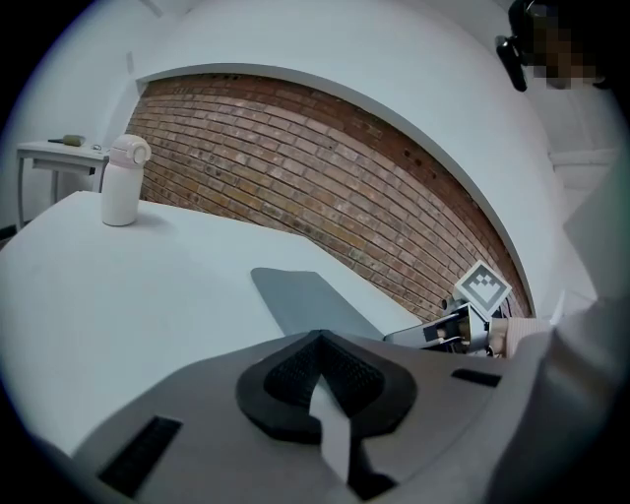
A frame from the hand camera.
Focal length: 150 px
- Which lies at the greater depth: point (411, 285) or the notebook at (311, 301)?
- Point (411, 285).
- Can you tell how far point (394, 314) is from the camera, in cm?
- About 35.4 cm.
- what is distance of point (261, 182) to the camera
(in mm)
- About 655 mm.
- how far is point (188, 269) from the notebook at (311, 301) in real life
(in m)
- About 0.191 m.
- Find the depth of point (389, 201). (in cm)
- About 66.0 cm.
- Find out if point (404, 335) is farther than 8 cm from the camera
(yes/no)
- Yes.
